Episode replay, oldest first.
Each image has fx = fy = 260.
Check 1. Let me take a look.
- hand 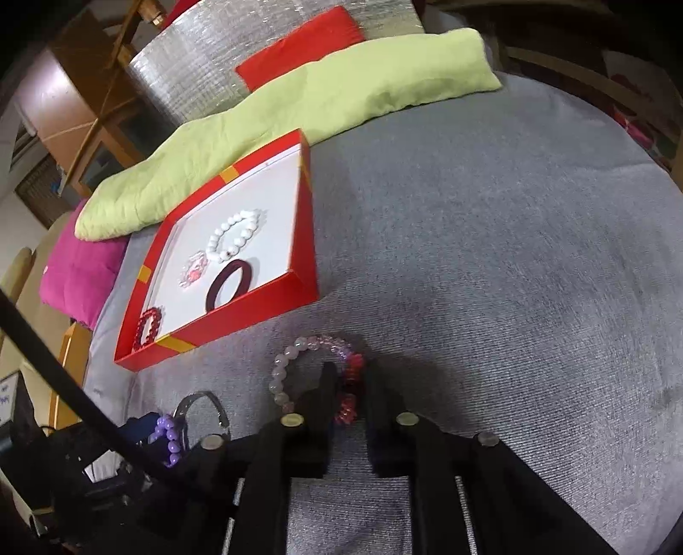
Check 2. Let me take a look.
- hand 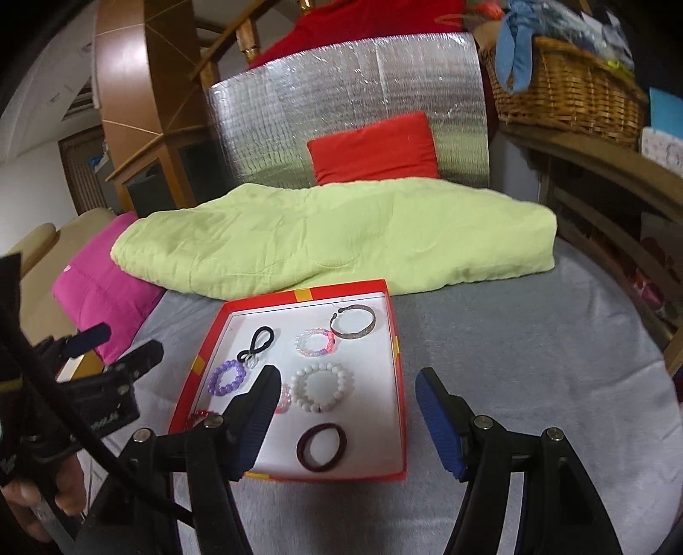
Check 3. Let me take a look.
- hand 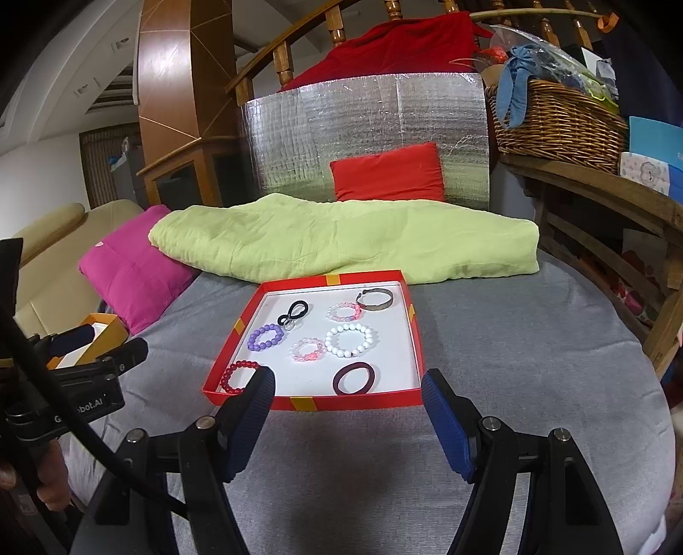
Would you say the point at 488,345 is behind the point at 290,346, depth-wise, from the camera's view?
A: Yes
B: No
B
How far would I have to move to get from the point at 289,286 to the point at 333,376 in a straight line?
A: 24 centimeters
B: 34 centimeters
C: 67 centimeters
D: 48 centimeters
A
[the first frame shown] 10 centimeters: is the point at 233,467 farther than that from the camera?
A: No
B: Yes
A
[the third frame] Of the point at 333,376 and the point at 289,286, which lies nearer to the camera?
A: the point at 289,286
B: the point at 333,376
B
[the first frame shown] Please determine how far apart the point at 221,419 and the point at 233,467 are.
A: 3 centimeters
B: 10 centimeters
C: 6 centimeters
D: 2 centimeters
B
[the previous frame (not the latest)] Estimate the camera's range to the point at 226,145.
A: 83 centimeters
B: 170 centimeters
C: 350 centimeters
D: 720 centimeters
A
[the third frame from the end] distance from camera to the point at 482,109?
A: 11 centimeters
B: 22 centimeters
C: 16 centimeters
B
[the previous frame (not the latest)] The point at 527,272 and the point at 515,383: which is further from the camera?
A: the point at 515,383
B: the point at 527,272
B
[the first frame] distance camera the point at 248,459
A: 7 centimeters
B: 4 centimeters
A
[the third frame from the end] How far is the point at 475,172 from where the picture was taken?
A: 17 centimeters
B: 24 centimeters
A
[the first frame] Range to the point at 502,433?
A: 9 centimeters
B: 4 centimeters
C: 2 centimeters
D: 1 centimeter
A
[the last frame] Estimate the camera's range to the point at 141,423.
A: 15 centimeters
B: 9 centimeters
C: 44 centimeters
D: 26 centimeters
D
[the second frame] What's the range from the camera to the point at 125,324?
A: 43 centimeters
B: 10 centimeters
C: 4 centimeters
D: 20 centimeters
A
